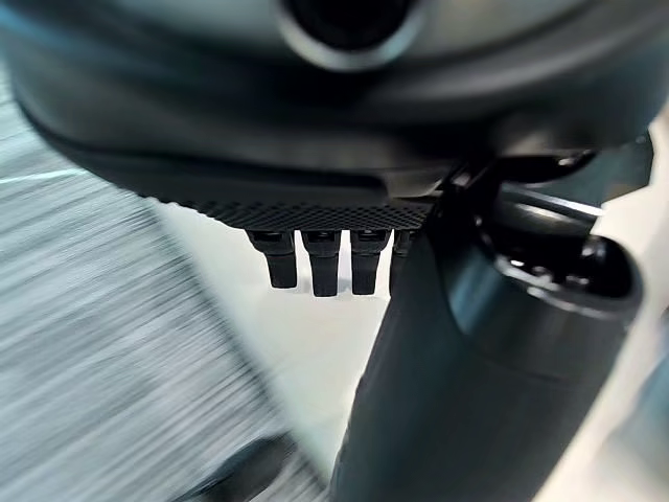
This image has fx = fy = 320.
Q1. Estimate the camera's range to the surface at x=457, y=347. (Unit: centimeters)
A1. 5.4 cm

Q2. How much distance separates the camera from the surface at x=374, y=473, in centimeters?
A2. 7.4 cm

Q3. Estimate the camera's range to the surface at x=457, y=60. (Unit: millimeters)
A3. 39 mm

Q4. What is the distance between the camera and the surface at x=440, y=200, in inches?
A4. 2.6 in

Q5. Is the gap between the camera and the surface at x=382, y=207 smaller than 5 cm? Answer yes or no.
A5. no

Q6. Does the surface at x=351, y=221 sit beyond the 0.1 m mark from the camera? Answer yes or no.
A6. no

